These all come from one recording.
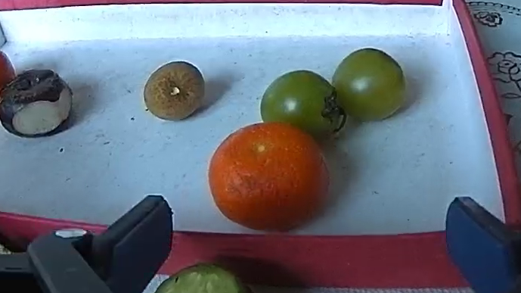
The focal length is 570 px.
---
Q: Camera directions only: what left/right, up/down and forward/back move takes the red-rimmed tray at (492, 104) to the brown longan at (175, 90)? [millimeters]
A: left: 138, up: 4, forward: 43
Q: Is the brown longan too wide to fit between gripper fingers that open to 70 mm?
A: No.
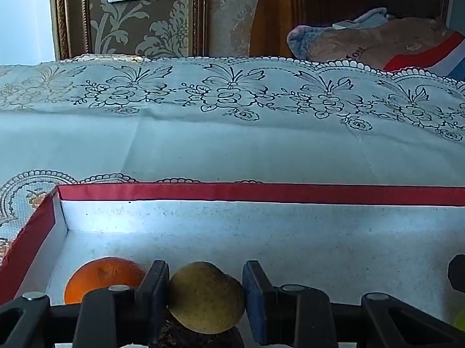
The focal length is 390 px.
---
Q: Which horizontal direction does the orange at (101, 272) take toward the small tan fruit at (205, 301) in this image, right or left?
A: right
